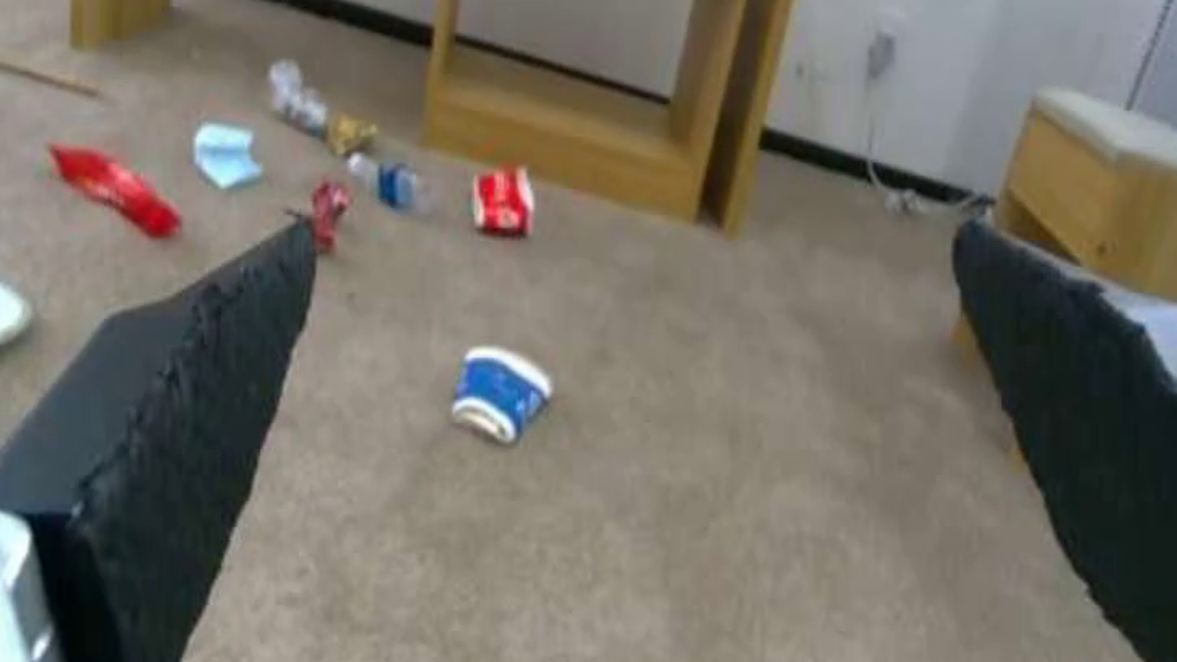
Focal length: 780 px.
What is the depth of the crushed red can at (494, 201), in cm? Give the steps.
Physical span ≈ 10.9 cm
Endpoints: (472, 201), (534, 201)
Span in the image = 534 − 472 = 62 px
Distance = focal length × physical span ÷ span in the image = 780 × 10.9 ÷ 62 = 137.1 cm
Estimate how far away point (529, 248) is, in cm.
135.3
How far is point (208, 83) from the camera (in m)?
1.54
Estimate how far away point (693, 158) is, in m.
1.61
